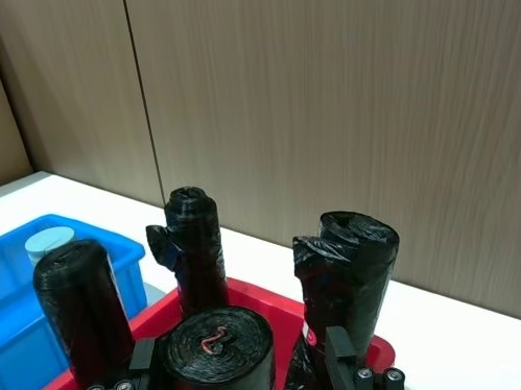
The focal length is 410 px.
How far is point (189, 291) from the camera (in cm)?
31.0
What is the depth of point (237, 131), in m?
0.495
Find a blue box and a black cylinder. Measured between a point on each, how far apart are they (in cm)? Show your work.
Blue box: pixel (5, 350), depth ~ 31.5 cm
Black cylinder: pixel (218, 354), depth ~ 15.8 cm
Difference across the image ~ 17.7 cm
Depth difference = 31.5 - 15.8 = 15.7 cm
Total distance = sqrt(difference across the image**2 + depth difference**2) = sqrt(17.7**2 + 15.7**2) = 23.7 cm
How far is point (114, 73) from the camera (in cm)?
59.0
